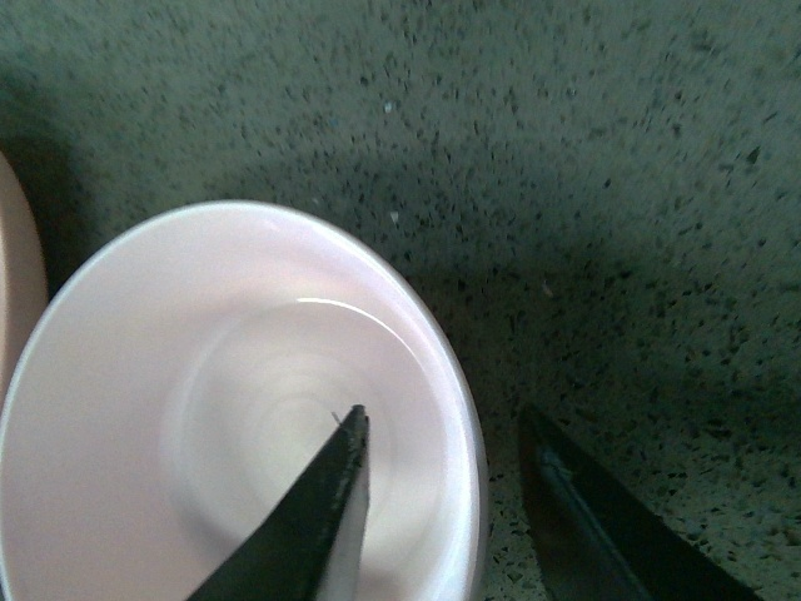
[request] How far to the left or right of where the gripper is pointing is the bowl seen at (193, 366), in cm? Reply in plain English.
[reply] The side offset from the fingertips to the bowl seen at (193, 366) works out to 6.8 cm left.
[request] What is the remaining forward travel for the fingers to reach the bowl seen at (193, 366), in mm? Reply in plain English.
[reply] Ignoring sideways offset, the bowl seen at (193, 366) is ahead of the fingertips along the gripper's axis by 40 mm.
